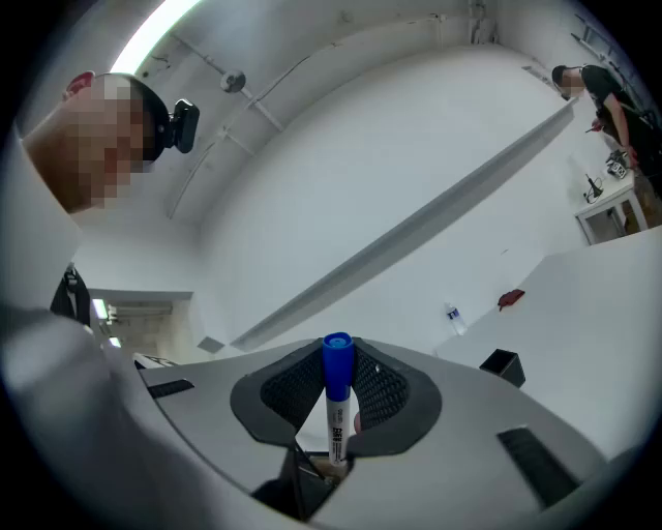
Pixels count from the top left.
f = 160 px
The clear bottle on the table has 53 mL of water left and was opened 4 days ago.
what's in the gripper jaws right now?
A white marker with a blue cap
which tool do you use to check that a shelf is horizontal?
A spirit level
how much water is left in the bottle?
The bottle has 53 mL of water left.
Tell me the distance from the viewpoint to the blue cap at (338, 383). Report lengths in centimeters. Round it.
9 centimetres
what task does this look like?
It looks like someone is using the gripper to pick up or place a marker at a table.
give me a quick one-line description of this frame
A tilted fisheye view of a white room shows black gripper jaws around a blue-capped marker over a light table, with one person close on the left and another by a small white table at upper right.
